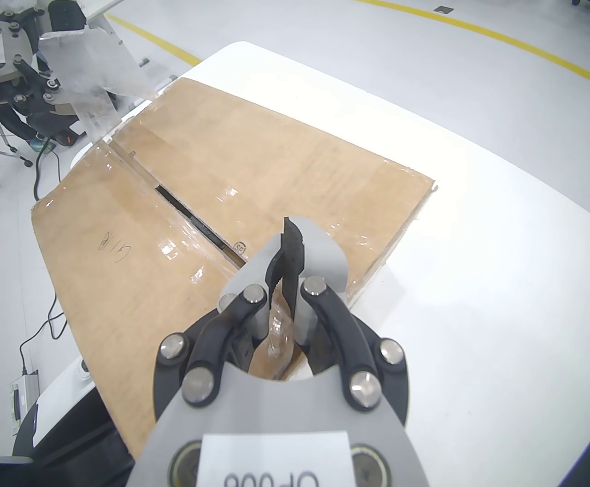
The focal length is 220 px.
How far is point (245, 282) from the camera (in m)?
0.09
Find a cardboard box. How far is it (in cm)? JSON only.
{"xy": [134, 273], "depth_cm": 16.0}
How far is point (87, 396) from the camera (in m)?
0.56
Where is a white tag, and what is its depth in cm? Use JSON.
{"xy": [306, 459], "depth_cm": 4.6}
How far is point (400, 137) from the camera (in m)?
0.35
